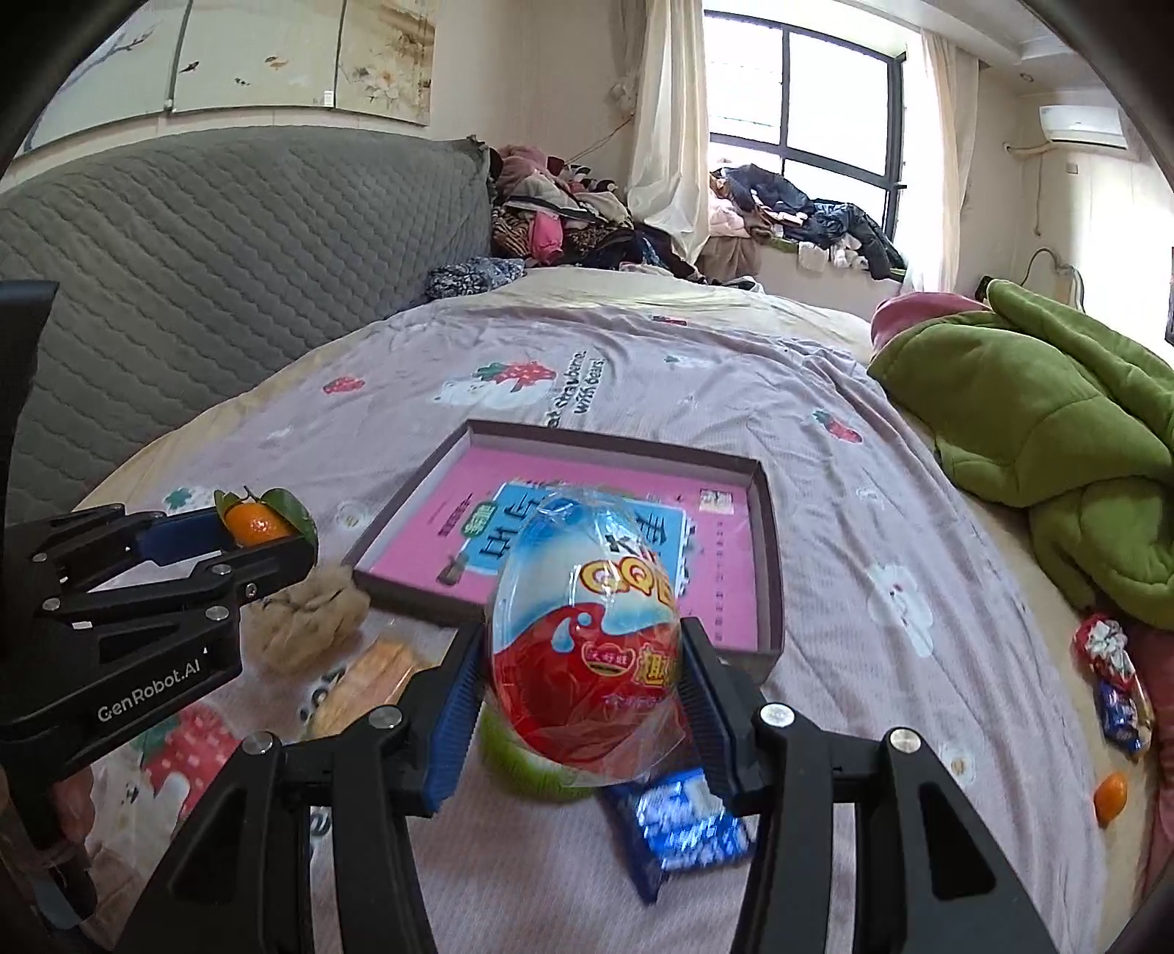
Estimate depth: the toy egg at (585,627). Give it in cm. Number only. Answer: 9.2
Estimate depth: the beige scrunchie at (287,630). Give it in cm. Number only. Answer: 22.1
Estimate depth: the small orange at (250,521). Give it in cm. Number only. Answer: 13.7
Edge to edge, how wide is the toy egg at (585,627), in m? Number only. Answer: 0.043
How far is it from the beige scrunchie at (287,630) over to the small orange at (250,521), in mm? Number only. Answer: 119
